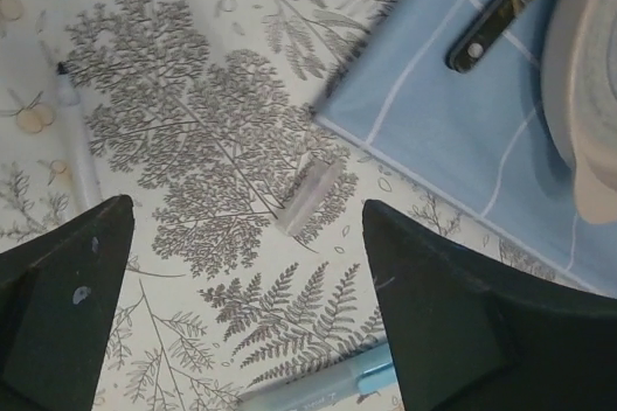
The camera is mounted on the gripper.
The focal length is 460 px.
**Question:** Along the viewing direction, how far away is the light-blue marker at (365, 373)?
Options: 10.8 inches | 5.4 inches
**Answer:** 10.8 inches

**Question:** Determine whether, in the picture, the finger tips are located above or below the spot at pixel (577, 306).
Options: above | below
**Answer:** above

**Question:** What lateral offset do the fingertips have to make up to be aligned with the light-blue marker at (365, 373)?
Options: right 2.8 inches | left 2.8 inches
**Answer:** right 2.8 inches

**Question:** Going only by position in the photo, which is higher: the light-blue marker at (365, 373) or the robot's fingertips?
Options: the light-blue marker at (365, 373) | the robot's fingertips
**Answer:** the robot's fingertips

